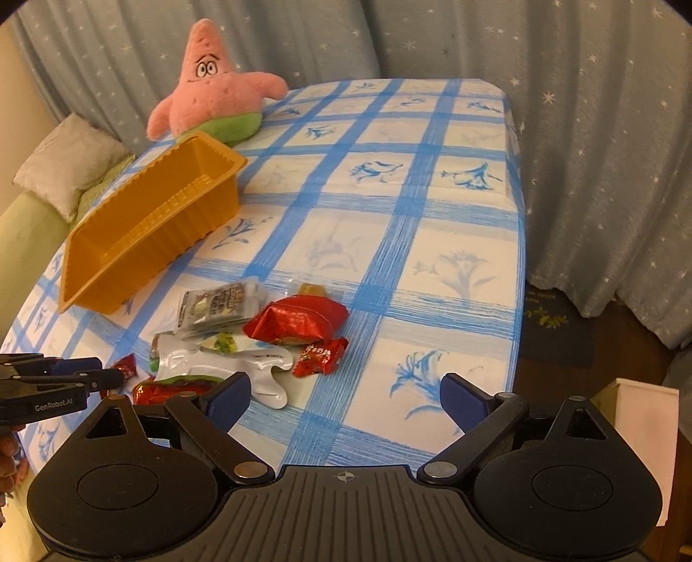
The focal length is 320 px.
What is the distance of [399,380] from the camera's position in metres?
0.205

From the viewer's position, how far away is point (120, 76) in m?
0.778

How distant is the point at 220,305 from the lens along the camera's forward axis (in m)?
0.253

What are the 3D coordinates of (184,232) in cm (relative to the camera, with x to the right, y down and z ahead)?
(-17.9, -7.4, 32.3)

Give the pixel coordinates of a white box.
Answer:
[640, 415]

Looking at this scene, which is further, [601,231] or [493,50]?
[601,231]

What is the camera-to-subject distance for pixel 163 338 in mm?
239

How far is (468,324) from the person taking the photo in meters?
0.216

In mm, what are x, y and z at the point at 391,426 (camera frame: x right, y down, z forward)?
(28, 79, 187)

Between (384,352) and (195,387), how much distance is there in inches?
5.47

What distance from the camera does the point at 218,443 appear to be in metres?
0.065

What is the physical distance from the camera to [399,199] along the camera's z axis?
31.0cm

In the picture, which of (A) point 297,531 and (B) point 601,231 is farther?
(B) point 601,231

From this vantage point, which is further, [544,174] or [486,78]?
[544,174]

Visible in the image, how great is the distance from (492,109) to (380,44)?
353mm

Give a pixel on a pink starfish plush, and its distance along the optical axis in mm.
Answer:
(212, 108), 408 mm

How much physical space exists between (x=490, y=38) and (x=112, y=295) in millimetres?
769

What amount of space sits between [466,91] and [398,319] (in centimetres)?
48.1

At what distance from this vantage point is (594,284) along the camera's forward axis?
80.0 centimetres
